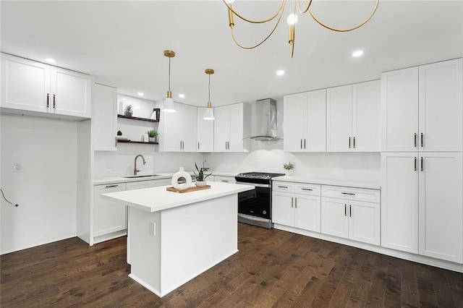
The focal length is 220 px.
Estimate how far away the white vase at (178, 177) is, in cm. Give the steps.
Edges: (181, 166), (181, 189)
Actual span: about 28.2 cm
Apparent span = 189 - 166 = 23 px
Depth = focal length * actual span / apparent span = 220 * 28.2 / 23 = 269.7 cm
